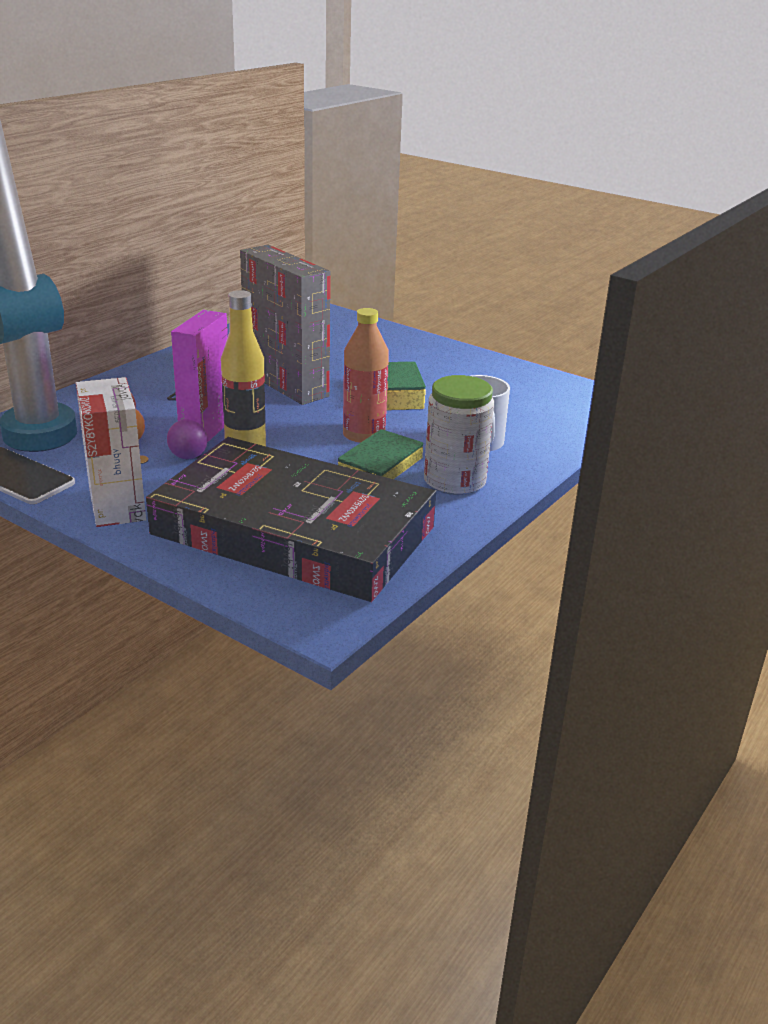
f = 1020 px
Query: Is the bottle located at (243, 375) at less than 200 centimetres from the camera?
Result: yes
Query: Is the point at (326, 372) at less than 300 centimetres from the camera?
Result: yes
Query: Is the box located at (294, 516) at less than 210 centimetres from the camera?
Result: yes
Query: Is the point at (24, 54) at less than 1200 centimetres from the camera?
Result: yes
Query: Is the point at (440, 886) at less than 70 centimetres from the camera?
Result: no
